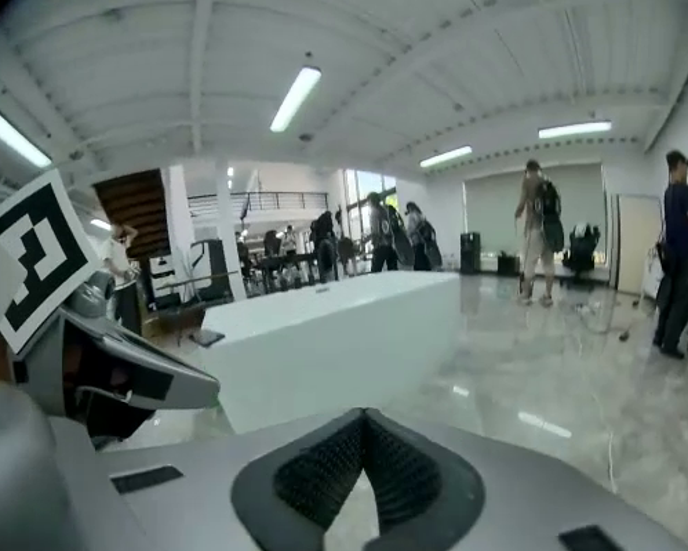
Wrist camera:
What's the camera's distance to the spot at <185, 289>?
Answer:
approx. 332.5 centimetres
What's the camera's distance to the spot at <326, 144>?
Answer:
approx. 348.0 centimetres
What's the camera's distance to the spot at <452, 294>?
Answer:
approx. 120.9 centimetres
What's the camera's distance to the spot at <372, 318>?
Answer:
approx. 86.0 centimetres
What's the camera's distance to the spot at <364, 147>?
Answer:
approx. 392.1 centimetres
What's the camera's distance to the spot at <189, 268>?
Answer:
approx. 338.9 centimetres
